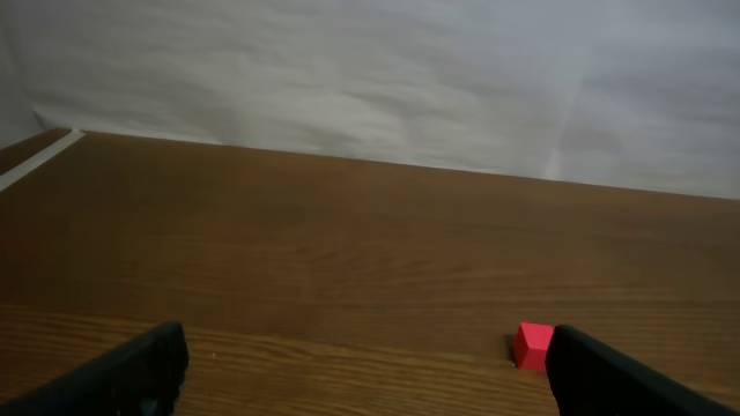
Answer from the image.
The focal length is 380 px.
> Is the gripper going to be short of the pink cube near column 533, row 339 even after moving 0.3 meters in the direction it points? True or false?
False
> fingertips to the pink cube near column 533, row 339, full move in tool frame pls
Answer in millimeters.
126 right, then 151 down, then 156 forward
